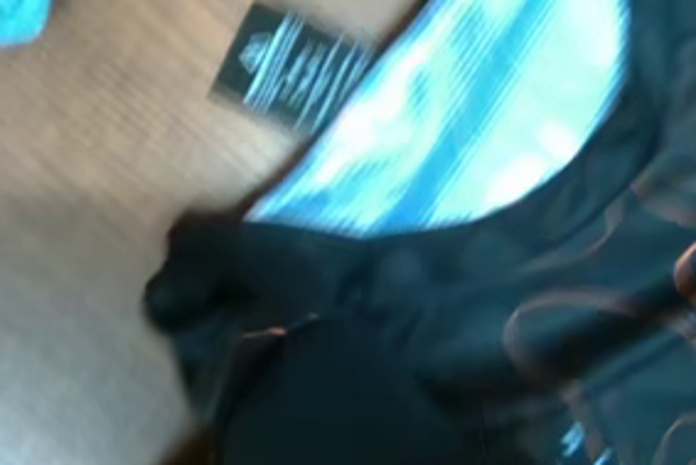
<question>Could you tell me the width of the black care tag located at [293, 65]? Reply in plain English.</question>
<answer>About 3.4 centimetres, judging by the image.</answer>
<question>For this image, determine the depth of the black care tag located at [293, 65]. Reply in plain English.</question>
<answer>Close to 22.1 centimetres.</answer>
